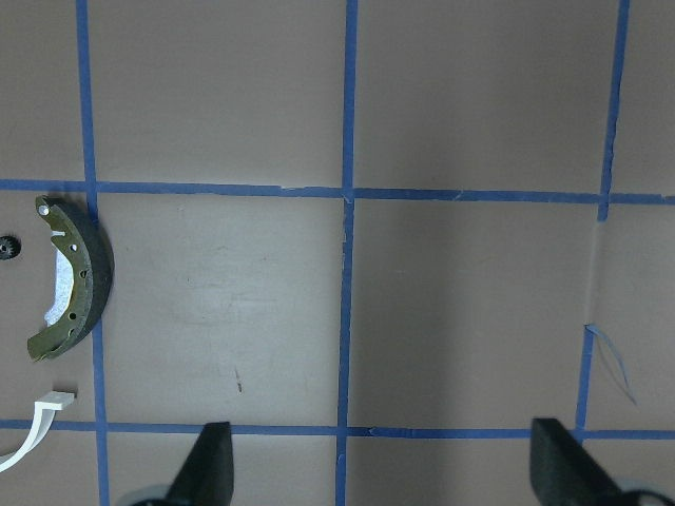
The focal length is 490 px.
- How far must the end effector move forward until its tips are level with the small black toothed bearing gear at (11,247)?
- 11.8 in.
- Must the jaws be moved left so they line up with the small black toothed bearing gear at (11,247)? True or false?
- True.
